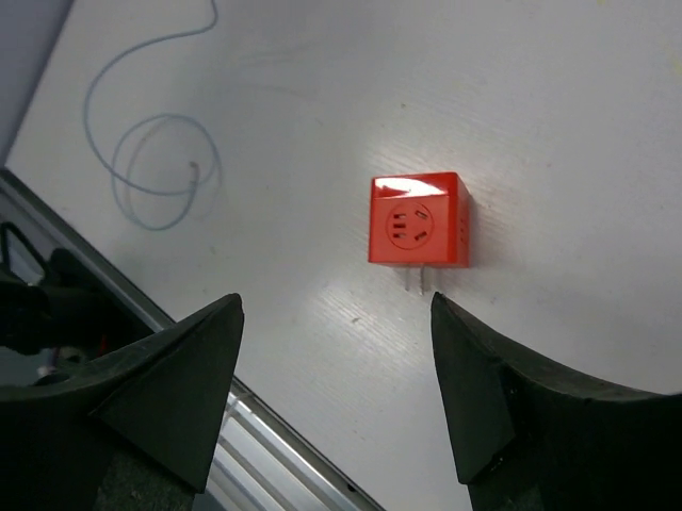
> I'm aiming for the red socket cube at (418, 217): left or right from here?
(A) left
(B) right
(B)
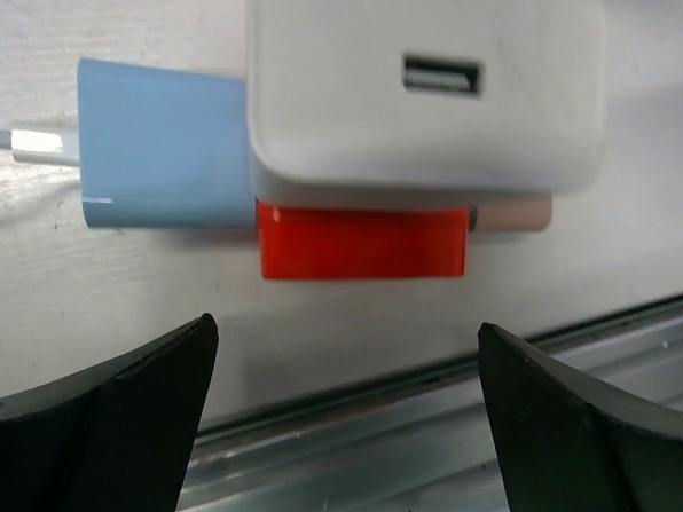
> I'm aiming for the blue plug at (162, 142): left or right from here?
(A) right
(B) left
(B)
